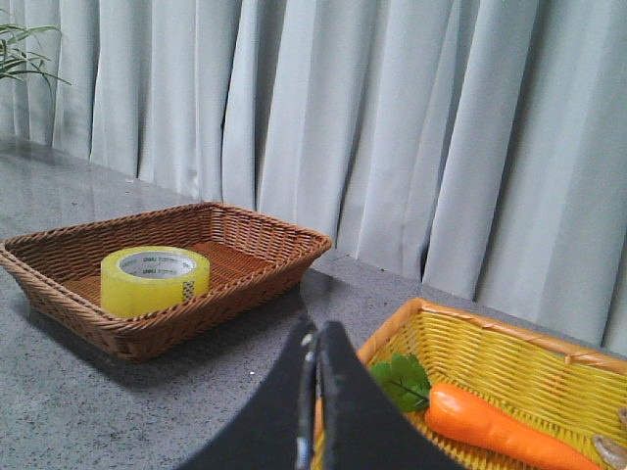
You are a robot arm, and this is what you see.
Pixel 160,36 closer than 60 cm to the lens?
Nope

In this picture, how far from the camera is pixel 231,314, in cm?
52.5 cm

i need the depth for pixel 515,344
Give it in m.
0.460 m

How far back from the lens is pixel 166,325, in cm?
41.7 cm

